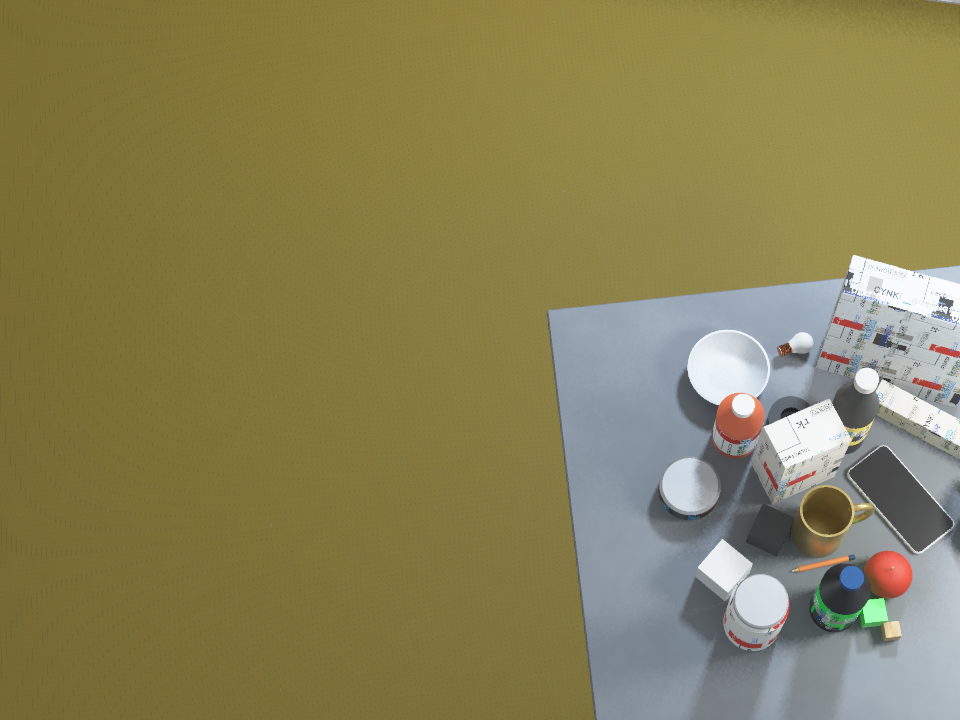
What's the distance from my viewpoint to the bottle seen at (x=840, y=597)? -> 2.34 meters
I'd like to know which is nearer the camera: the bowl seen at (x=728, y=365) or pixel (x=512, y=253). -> the bowl seen at (x=728, y=365)
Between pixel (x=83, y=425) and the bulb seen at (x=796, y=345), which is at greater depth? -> pixel (x=83, y=425)
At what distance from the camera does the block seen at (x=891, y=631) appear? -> 2.45 meters
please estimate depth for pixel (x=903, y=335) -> 2.40 meters
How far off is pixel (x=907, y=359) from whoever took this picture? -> 2.47 meters
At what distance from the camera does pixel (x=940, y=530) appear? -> 2.50 meters
